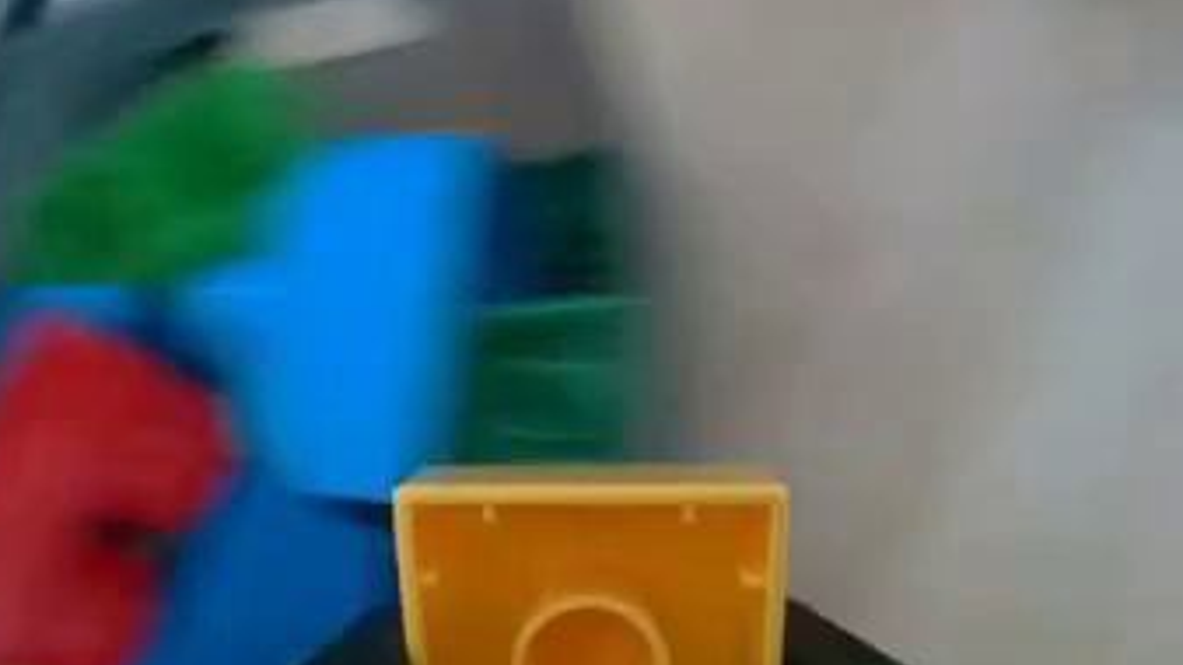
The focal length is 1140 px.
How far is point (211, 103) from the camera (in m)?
0.213
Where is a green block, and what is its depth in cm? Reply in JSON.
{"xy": [141, 218], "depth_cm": 21.8}
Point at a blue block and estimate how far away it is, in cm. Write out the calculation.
Location: (327, 323)
Edges: (294, 486), (356, 142)
Size in pixels = √((356 − 294)² + (486 − 142)²) = 350 px
Real size ≈ 6.0 cm
Depth = focal length × real size ÷ size in pixels = 1140 × 6.0 ÷ 350 = 19.5 cm
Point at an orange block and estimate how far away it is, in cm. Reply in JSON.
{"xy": [589, 579], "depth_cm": 9.0}
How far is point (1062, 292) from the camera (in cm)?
21.2
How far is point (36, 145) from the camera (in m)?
0.231
